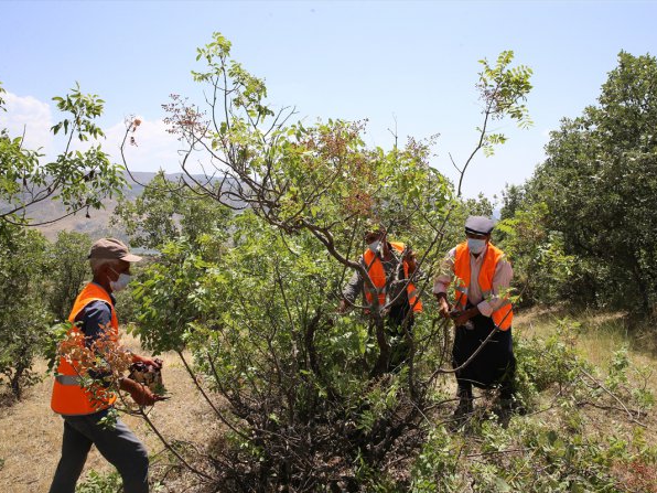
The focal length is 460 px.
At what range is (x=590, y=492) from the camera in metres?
2.45

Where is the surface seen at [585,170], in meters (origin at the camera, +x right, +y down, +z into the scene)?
(5.68, -1.68, 9.99)

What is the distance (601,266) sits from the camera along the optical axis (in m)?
10.8

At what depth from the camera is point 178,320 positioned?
292 centimetres

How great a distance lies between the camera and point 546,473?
2.56 m

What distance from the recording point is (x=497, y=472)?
262cm

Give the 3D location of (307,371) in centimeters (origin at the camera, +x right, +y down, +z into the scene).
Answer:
(-14, 81, 299)

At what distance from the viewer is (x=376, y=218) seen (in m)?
2.68

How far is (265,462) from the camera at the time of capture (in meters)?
3.05

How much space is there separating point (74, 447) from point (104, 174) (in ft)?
7.63

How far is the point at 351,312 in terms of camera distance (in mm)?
2967

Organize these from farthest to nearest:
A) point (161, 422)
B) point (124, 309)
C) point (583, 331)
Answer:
point (124, 309)
point (583, 331)
point (161, 422)

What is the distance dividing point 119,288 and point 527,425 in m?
2.82

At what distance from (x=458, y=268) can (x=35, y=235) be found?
24.1 ft

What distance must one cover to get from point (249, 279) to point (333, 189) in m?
0.85

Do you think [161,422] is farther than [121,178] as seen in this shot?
Yes

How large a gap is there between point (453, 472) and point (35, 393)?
9779 mm

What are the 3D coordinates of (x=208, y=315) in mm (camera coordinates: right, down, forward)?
(-810, 471, 3162)

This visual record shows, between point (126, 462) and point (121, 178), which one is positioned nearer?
point (126, 462)

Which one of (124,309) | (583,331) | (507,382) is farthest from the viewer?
(124,309)

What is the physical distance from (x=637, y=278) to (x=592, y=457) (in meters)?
8.22

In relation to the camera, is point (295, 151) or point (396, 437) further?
point (396, 437)

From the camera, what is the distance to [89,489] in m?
3.31
